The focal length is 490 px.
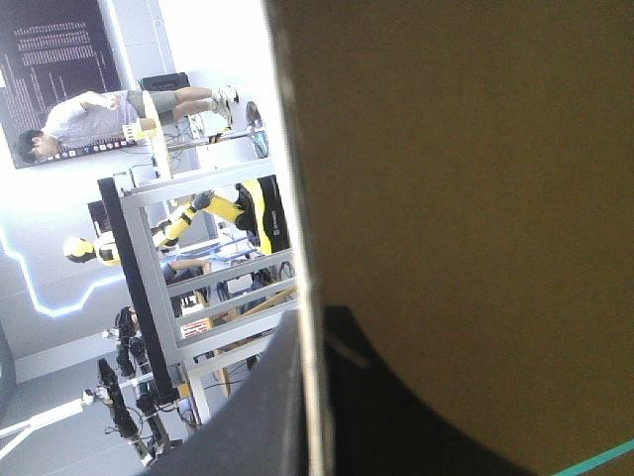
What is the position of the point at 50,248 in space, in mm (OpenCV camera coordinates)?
(-2113, 281, 3972)

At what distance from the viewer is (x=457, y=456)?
61mm

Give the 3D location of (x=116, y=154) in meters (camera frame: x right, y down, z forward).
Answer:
(-1.578, -0.476, 3.953)

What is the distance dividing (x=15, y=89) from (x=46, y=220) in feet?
3.413

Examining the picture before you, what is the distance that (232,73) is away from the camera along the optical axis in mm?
3388

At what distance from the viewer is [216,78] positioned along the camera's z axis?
362.0 cm

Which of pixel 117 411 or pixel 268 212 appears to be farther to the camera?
pixel 268 212

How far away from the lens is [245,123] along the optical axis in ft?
11.573

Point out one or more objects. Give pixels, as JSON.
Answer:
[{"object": "brown board", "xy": [456, 149]}]

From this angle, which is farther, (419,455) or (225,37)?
(225,37)

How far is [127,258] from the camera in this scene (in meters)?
1.496

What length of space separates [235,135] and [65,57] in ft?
5.312

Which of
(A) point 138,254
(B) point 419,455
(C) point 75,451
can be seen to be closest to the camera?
(B) point 419,455

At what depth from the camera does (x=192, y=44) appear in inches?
147.65

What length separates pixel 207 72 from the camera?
369.7 cm

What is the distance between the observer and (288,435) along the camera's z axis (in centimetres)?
6.7

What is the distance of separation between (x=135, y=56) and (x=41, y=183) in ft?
4.142
